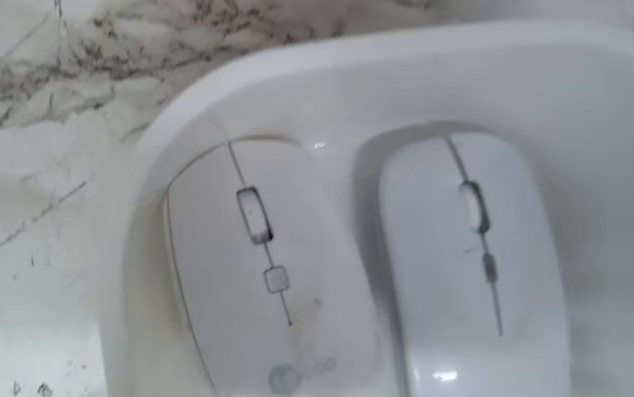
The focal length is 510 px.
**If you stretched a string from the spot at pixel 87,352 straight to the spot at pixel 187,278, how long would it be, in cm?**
about 4.6 cm

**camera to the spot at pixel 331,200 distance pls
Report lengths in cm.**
about 18.7 cm

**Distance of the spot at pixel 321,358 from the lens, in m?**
about 0.152 m

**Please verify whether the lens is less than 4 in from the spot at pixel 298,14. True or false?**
false

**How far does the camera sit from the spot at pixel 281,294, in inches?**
about 6.0 in

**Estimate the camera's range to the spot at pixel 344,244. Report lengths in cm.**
about 16.4 cm

